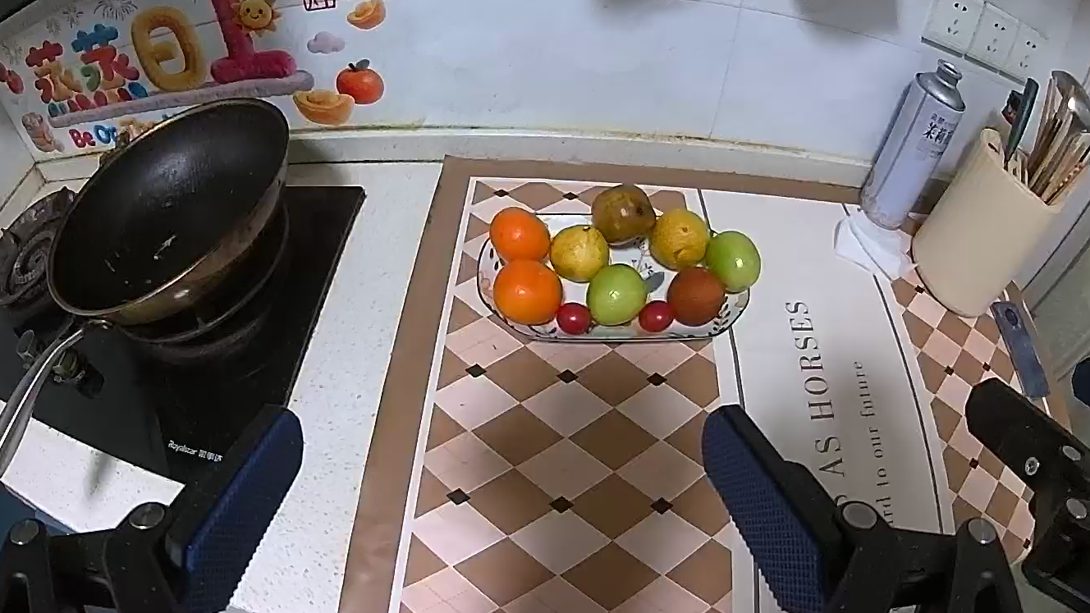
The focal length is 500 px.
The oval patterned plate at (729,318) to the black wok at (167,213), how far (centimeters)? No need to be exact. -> 63 cm
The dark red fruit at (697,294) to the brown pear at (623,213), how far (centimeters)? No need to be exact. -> 10 cm
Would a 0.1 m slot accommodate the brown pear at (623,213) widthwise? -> Yes
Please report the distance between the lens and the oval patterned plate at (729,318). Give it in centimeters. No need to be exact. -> 44 cm
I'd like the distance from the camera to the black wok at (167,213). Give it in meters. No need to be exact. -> 0.51 m
